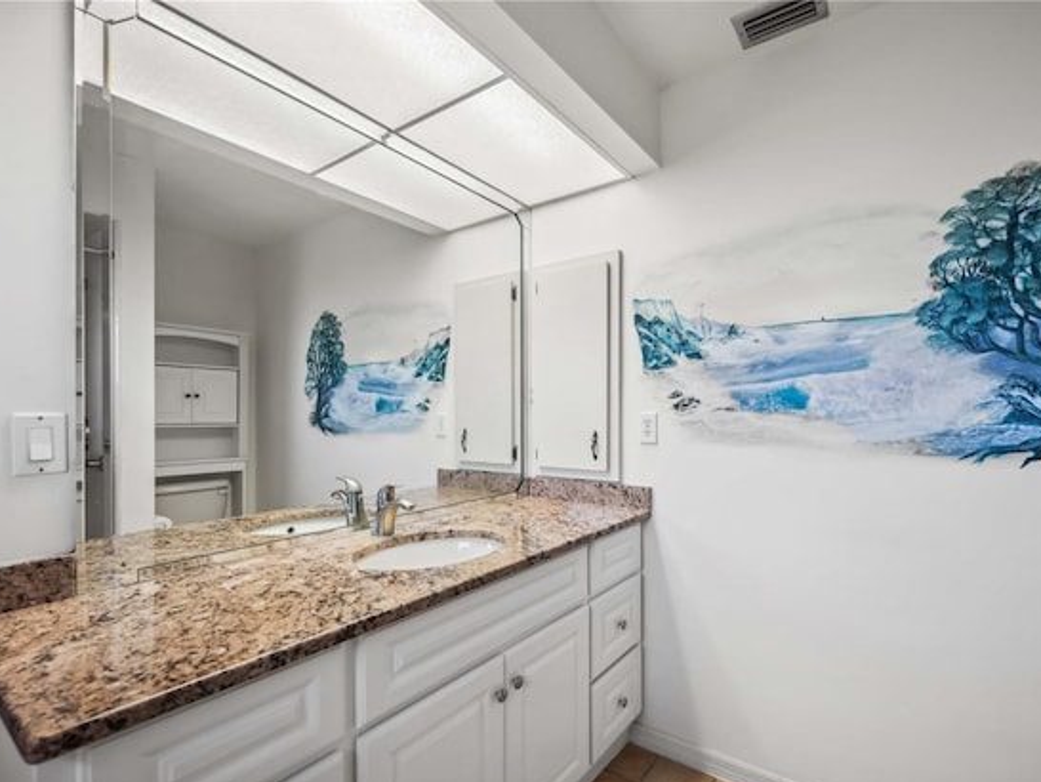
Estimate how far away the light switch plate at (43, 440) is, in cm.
94.7
